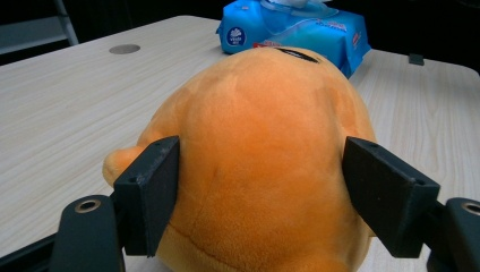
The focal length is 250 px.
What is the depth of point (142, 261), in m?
0.137
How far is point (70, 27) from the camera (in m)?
1.690
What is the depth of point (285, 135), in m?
0.076
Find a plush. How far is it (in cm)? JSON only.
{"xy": [264, 115], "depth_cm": 7.7}
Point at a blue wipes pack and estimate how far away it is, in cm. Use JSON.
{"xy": [300, 24], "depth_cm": 32.2}
